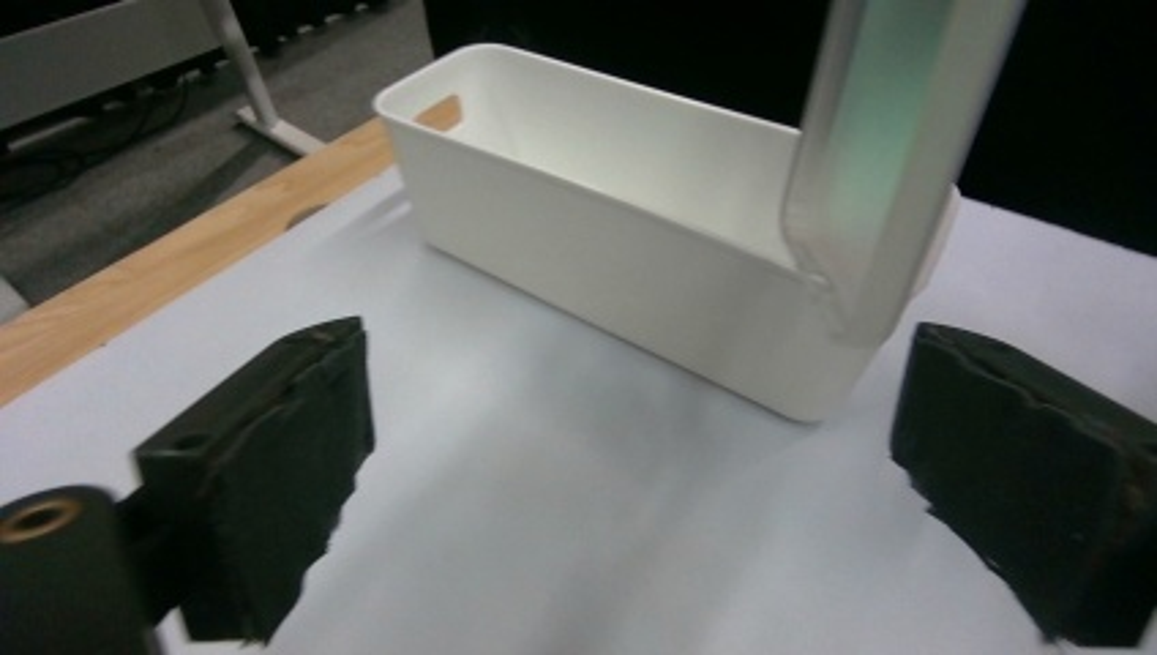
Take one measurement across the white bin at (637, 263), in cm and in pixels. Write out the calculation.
Real size ≈ 12.4 cm
Opposite edges: (586, 317), (689, 100)
Size in the image = sqrt((689 - 586)^2 + (317 - 100)^2) = 240 px
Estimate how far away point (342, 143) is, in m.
0.500
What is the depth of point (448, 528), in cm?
25.4
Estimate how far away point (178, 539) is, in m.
0.061
